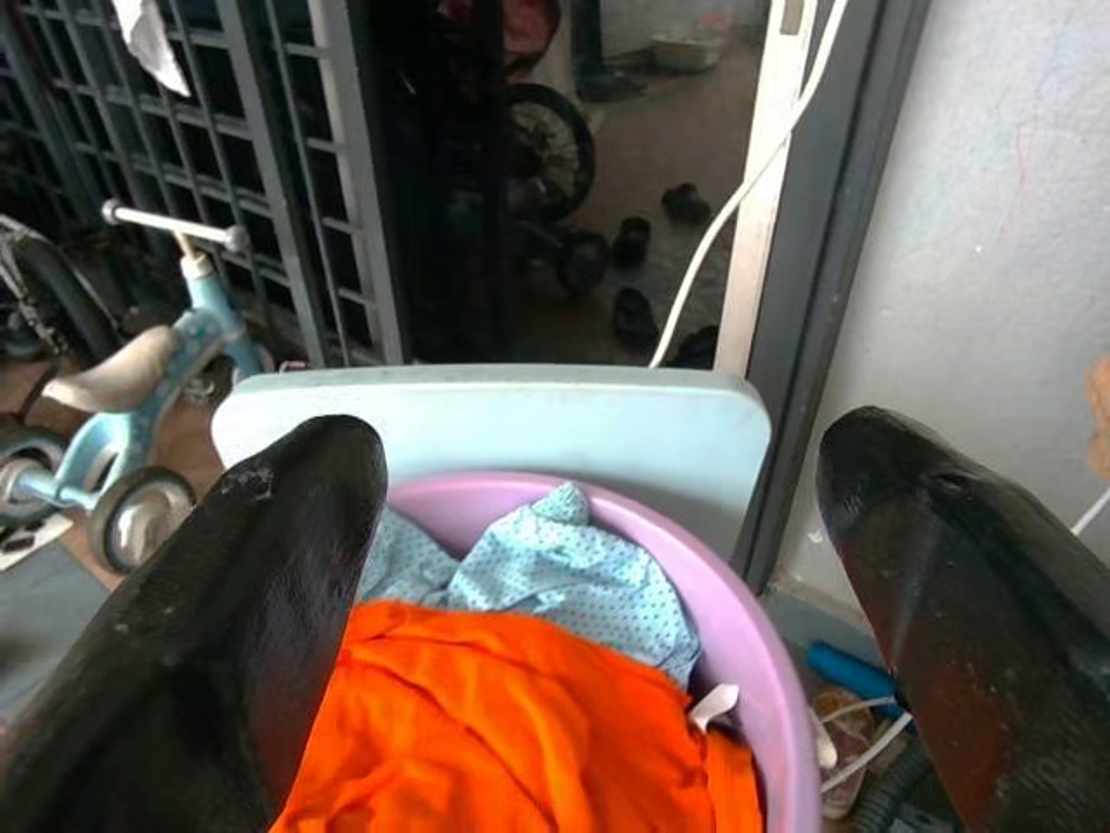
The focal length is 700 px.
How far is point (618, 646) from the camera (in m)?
0.415
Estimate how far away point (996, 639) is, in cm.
6.6
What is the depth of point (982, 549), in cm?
6.8
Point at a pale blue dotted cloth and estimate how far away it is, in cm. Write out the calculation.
Position in the image: (547, 563)
Opposite edges: (531, 613), (566, 483)
Size in pixels = √((566 − 531)² + (613 − 483)²) = 135 px
Actual size ≈ 8.4 cm
Distance from the camera = focal length × actual size ÷ size in pixels = 700 × 8.4 ÷ 135 = 43.6 cm
